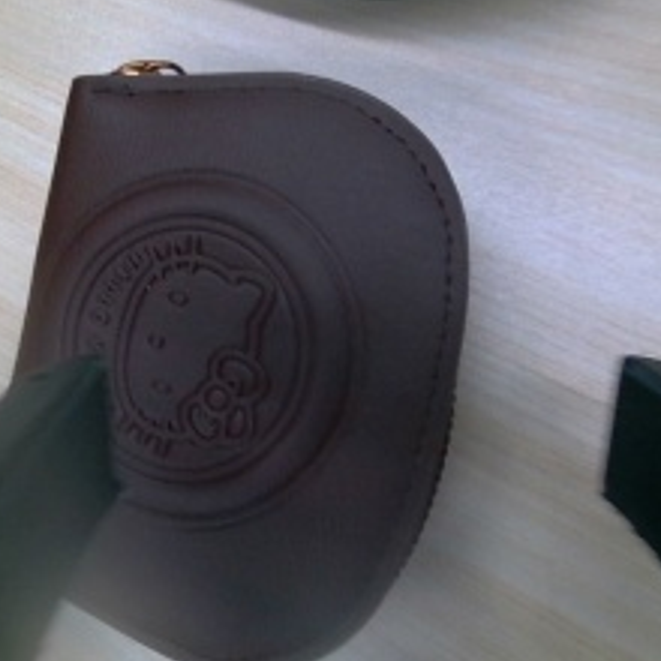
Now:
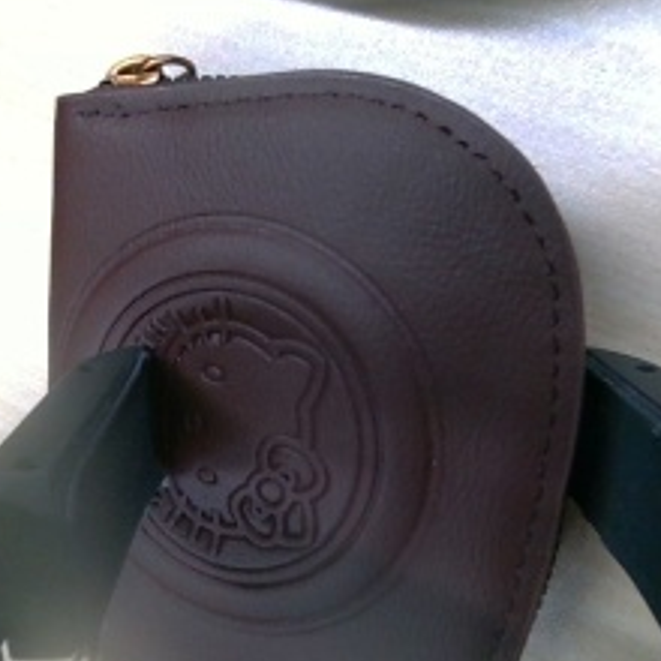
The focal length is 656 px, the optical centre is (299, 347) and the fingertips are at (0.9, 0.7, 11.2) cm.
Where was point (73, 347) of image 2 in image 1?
[57, 276]
